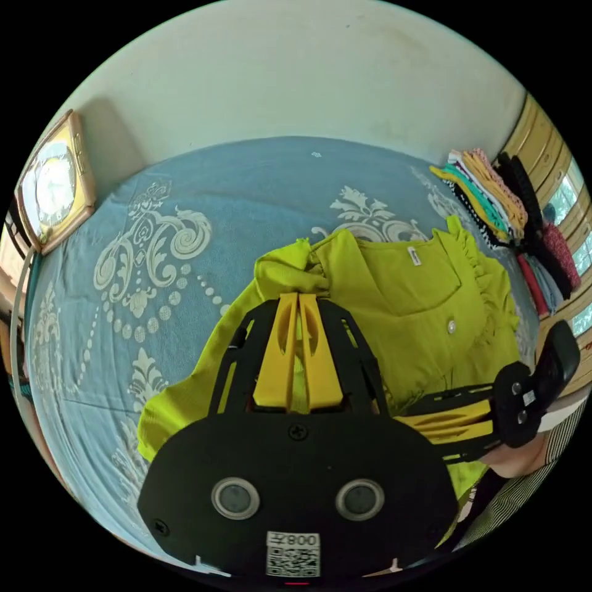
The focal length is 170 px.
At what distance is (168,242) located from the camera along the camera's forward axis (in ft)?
0.830

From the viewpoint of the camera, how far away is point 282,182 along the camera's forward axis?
33.2 centimetres

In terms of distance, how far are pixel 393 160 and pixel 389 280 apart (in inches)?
24.76

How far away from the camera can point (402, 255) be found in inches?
11.88

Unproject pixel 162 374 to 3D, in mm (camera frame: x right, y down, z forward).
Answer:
(-189, 100, 185)

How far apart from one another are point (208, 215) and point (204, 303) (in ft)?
0.588

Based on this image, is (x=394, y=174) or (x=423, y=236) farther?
(x=394, y=174)

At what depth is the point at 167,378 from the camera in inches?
7.27

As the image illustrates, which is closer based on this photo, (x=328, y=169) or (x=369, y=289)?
(x=369, y=289)

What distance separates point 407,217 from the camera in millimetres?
359

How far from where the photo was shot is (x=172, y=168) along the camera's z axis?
329 millimetres

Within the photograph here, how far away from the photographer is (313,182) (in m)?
0.346

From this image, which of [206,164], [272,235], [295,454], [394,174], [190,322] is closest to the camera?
[295,454]

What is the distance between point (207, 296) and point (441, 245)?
0.527 metres

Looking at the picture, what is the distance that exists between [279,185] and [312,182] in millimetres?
78

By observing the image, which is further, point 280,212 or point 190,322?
point 280,212

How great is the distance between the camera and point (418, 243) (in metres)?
0.326

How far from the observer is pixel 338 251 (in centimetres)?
25.3

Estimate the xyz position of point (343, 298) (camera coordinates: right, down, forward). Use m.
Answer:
(0.063, -0.006, 0.236)

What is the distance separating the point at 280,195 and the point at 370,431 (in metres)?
0.383

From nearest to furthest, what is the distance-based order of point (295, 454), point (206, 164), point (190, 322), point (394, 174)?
point (295, 454) < point (190, 322) < point (206, 164) < point (394, 174)

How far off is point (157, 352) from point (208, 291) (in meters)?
0.119

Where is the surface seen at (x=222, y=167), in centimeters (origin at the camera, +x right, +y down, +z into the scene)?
(-19.2, -34.3, 33.6)
